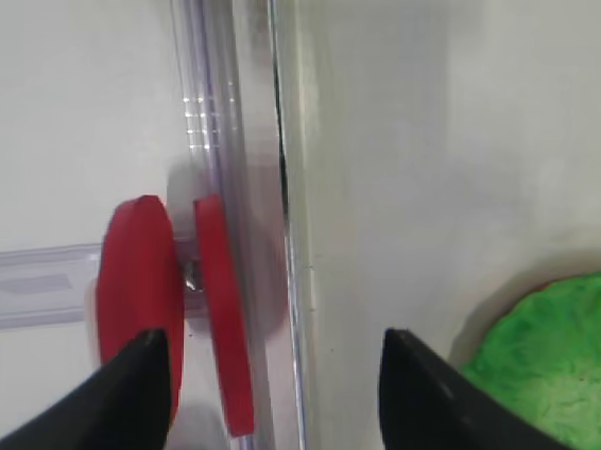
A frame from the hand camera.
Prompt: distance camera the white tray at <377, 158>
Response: That's 8.3 inches.

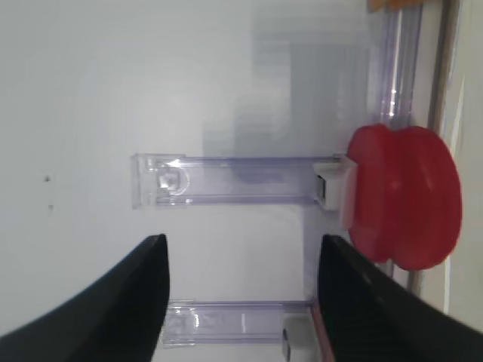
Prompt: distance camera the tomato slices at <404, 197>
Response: That's 7.4 inches.

